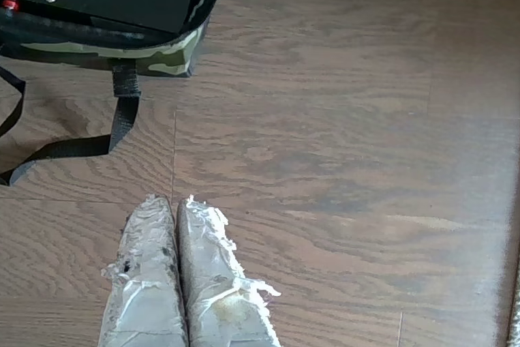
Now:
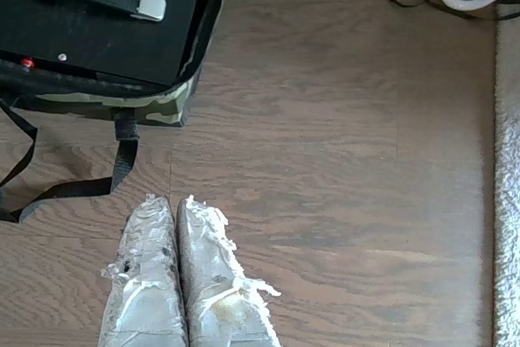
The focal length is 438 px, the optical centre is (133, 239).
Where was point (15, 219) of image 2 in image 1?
[5, 181]
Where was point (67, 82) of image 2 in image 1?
[57, 29]
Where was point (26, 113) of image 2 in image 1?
[12, 62]
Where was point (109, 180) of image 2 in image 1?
[107, 139]
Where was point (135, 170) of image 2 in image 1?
[137, 127]
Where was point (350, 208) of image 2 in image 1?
[371, 170]
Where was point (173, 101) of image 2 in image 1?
[180, 52]
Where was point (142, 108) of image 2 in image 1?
[144, 59]
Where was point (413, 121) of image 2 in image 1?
[449, 70]
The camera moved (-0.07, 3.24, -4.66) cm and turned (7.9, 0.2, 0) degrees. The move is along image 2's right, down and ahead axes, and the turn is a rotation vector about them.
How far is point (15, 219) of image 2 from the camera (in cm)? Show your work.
In image 1: (5, 181)
Lens distortion: small
With the camera's turn undone = (5, 181) rotated by (-7.9, -0.2, 0) degrees = (4, 242)
Parallax in y = 242 - 219 = 23 px
Pixels from centre = 242 - 239 = 3 px
Depth = (focal length · move down - pixels from centre · move ahead) / parallax = (438 · 3.24 - 3 · (-4.66)) / 23 = (1419.12 - (-13.98)) / 23 = 1433.1 / 23 = 62.3 cm
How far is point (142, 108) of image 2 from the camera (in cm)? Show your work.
In image 1: (144, 59)
Lens distortion: small
With the camera's turn undone = (144, 59) rotated by (-7.9, -0.2, 0) degrees = (142, 126)
Parallax in y = 126 - 108 = 18 px
Pixels from centre = 126 - 239 = -113 px
Depth = (focal length · move down - pixels from centre · move ahead) / parallax = (438 · 3.24 - (-113) · (-4.66)) / 18 = (1419.12 - 526.58) / 18 = 892.54 / 18 = 49.6 cm
